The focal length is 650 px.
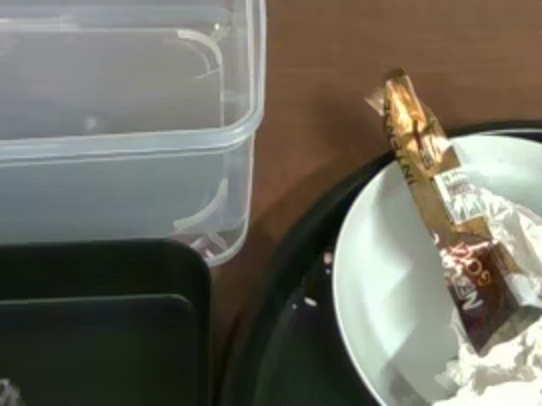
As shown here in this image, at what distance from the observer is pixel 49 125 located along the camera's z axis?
39.9 centimetres

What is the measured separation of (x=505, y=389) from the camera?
269 mm

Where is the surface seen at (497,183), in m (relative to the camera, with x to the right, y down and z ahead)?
(0.129, -0.011, 0.359)

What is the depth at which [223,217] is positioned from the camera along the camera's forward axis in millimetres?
343

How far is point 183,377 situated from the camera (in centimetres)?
31.6

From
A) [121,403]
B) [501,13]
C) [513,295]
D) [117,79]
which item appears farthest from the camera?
[501,13]

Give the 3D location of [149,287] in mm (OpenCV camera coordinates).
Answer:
(-59, 42, 334)

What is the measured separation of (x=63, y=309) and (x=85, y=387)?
4.2 centimetres

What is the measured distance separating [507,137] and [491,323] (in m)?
0.126

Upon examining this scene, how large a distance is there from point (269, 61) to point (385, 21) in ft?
0.301

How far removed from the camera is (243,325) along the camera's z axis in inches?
12.36

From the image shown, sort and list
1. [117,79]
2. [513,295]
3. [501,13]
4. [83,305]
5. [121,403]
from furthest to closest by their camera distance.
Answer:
1. [501,13]
2. [117,79]
3. [83,305]
4. [121,403]
5. [513,295]

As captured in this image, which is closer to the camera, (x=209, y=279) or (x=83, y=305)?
(x=209, y=279)

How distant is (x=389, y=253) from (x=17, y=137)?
0.737 ft

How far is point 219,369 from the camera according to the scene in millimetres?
314

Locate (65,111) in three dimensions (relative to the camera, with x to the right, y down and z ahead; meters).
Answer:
(-0.122, -0.055, 0.404)

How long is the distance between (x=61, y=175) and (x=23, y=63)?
179 mm

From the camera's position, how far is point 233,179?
32.7 cm

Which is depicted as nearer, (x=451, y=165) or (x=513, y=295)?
(x=513, y=295)

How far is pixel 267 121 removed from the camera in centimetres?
40.0

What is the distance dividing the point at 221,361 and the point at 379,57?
0.228m

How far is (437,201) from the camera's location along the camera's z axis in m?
0.328

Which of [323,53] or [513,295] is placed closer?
[513,295]
